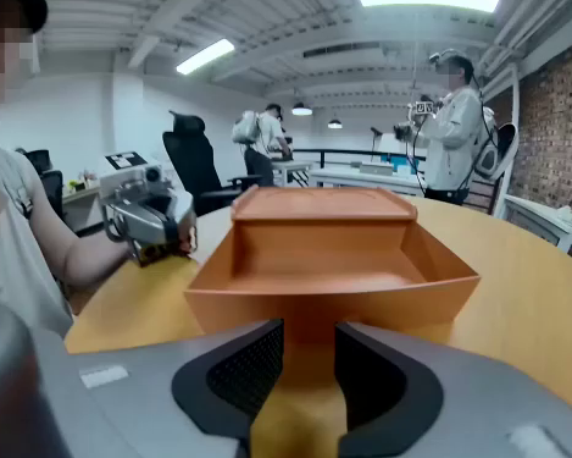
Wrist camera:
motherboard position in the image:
no motherboard in this image
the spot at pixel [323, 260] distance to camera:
23.2 centimetres
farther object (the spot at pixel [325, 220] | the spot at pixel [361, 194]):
the spot at pixel [361, 194]
